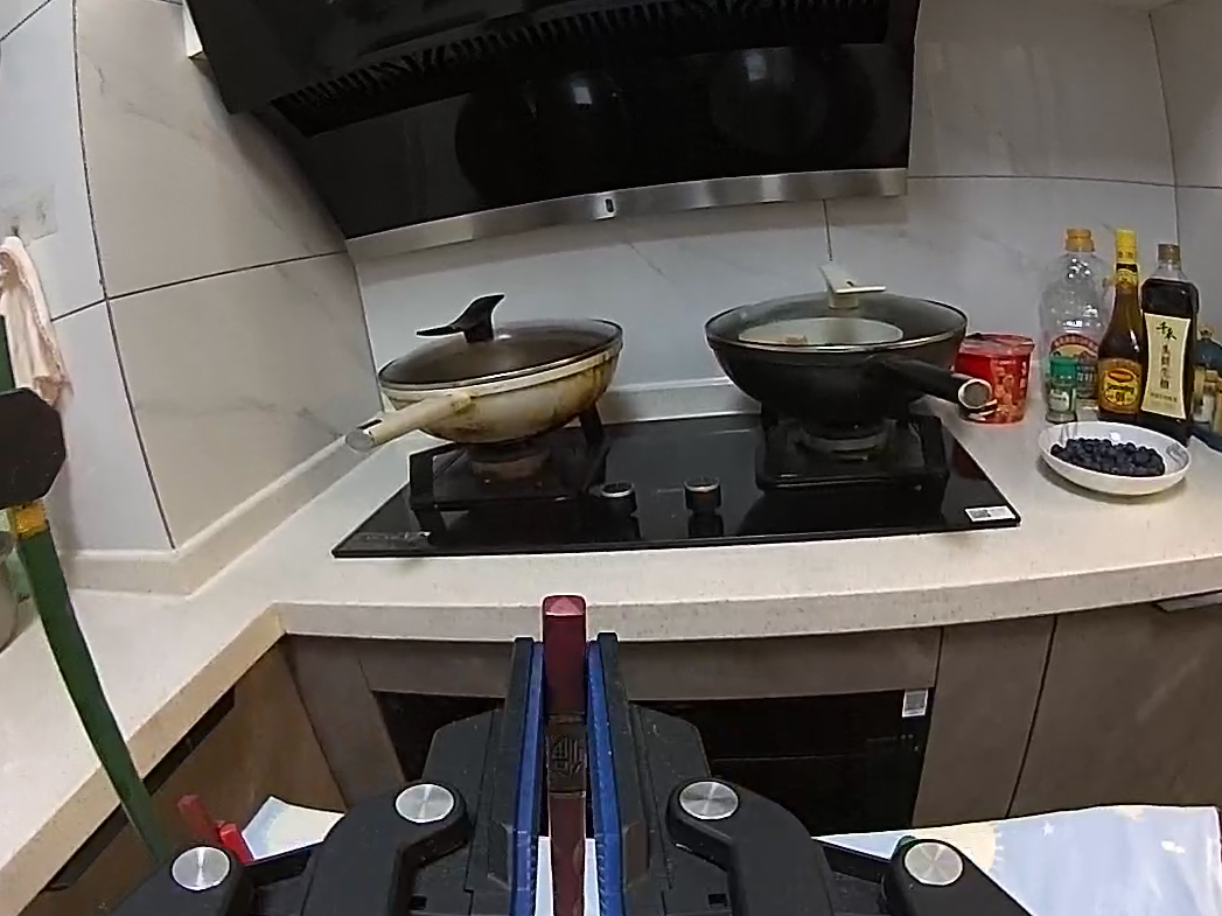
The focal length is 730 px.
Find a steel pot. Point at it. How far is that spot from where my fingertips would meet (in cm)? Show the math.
Where the fingertips would meet: pixel (574, 684), depth ≈ 12.9 cm
Steel pot: pixel (515, 380), depth ≈ 81.6 cm
Forward = object depth - fingertip depth = 81.6 - 12.9 = 68.7 cm
Right of the fingertips ≈ -6.1 cm
Down from the fingertips ≈ -15.4 cm
Straight-line distance = √(forward² + right² + down²) = √(68.7² + (-6.1)² + (-15.4)²) = 70.7 cm
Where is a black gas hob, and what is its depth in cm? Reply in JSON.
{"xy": [495, 512], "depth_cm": 86.3}
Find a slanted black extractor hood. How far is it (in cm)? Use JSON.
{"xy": [657, 1], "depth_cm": 68.0}
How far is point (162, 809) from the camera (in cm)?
53.6
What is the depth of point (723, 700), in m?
0.668
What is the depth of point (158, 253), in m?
0.742
